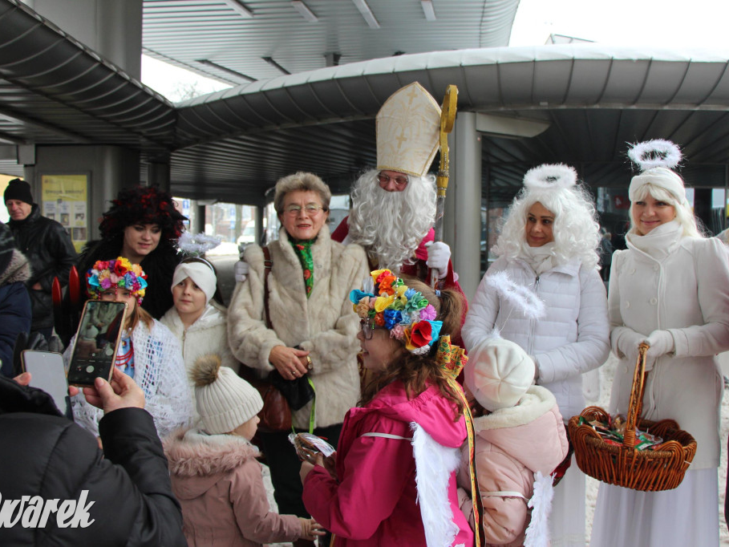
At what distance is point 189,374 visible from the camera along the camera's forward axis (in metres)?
2.35

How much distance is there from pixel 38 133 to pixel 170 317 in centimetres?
588

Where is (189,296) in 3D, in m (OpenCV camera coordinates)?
(-0.85, 0.11, 2.65)

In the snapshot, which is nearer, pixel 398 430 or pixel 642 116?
pixel 398 430

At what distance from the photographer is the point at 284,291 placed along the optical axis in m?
2.56

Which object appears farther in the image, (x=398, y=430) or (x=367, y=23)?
(x=367, y=23)

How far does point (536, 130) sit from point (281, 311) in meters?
5.51

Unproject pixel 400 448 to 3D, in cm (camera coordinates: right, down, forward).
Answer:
(10, 48, 148)

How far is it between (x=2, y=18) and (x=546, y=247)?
3.96 metres

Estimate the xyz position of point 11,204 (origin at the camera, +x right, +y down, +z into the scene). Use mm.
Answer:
(-2826, -550, 4368)

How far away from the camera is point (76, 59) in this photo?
4708mm

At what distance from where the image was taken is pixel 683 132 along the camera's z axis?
7.90 m

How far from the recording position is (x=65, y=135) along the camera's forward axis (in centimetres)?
708

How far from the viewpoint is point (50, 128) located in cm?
670

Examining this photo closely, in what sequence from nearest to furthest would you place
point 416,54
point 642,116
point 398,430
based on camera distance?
1. point 398,430
2. point 416,54
3. point 642,116

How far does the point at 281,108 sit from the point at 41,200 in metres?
3.87

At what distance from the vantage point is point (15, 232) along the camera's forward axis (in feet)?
14.5

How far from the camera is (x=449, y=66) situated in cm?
561

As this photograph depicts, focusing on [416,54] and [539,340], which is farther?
[416,54]

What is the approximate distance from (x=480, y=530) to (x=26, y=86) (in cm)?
528

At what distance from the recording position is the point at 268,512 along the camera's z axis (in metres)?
1.97

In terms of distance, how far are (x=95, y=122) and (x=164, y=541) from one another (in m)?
6.58

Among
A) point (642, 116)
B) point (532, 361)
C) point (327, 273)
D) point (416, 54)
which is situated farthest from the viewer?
point (642, 116)
